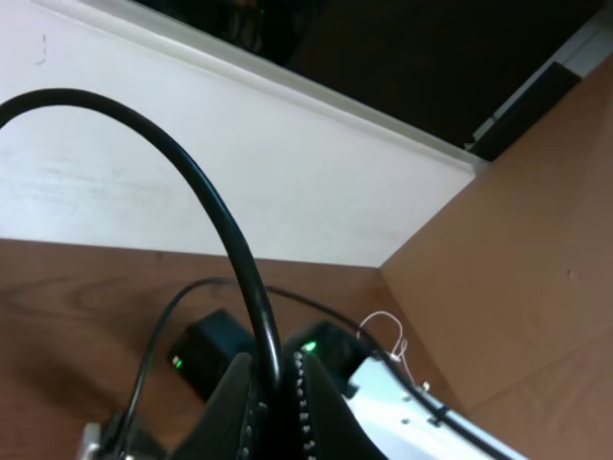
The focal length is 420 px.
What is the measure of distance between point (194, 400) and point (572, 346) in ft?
2.36

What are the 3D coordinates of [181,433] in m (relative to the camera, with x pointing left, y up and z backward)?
(0.169, -0.276, -0.550)

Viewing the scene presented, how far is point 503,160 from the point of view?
96.8 cm

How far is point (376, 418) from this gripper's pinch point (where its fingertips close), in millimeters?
204

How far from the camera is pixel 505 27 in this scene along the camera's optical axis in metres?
1.02

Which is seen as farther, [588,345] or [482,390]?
[482,390]

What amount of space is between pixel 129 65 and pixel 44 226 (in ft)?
0.95

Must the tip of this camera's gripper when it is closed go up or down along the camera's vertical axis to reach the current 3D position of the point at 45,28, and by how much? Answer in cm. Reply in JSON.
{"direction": "up", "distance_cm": 24.6}

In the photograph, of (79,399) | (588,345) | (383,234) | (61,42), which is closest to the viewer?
(61,42)

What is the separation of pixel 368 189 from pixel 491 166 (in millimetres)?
321

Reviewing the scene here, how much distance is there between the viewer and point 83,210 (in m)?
0.61

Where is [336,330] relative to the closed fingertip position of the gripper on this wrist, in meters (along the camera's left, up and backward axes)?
(-0.030, -0.044, -0.232)

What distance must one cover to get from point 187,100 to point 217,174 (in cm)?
15.0

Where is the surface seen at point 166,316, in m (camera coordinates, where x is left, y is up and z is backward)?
(0.223, -0.137, -0.648)

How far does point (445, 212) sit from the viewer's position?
105.7 cm

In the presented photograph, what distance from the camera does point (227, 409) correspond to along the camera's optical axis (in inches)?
2.62

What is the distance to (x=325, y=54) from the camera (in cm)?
92.3

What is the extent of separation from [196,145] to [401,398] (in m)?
0.47

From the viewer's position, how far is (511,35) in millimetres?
1043

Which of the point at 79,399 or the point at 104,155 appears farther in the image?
the point at 104,155

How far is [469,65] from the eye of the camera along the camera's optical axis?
42.00 inches

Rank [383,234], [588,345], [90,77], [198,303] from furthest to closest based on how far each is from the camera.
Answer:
1. [383,234]
2. [588,345]
3. [198,303]
4. [90,77]

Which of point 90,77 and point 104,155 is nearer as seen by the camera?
point 90,77

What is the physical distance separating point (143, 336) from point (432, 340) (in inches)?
27.94

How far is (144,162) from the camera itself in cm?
59.4

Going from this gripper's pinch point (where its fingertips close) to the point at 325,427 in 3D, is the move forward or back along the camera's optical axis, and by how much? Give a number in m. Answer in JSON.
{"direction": "back", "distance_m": 0.032}

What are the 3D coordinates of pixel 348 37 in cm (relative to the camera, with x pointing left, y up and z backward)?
(-8.9, 41.8, -90.7)
